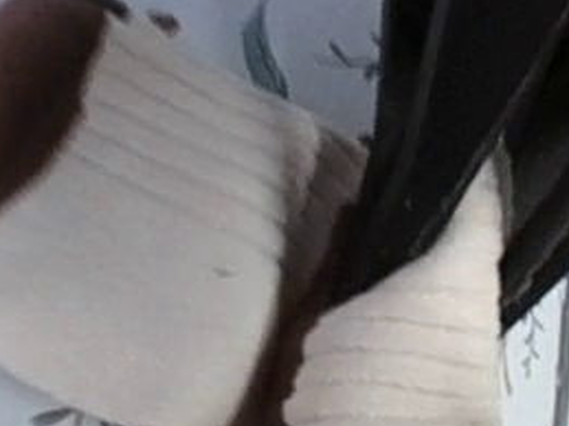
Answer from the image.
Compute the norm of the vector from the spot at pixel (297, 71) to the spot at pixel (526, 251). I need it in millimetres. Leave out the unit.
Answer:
74
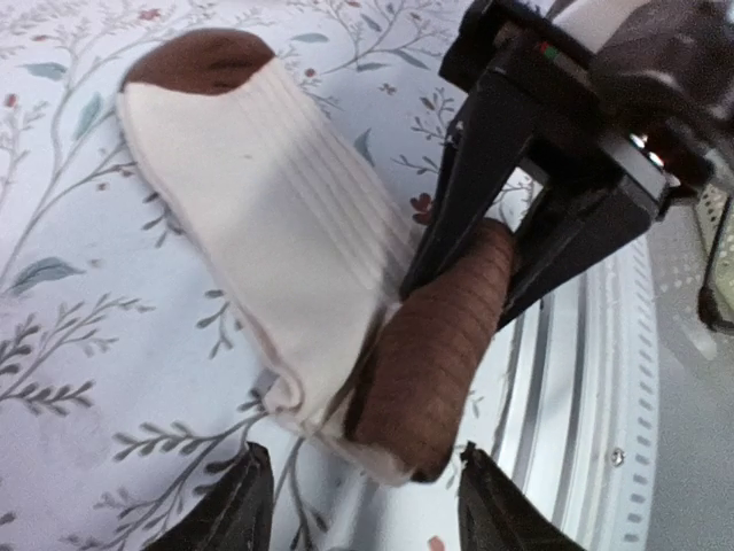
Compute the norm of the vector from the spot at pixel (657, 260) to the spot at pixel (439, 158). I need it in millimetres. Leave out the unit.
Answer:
217
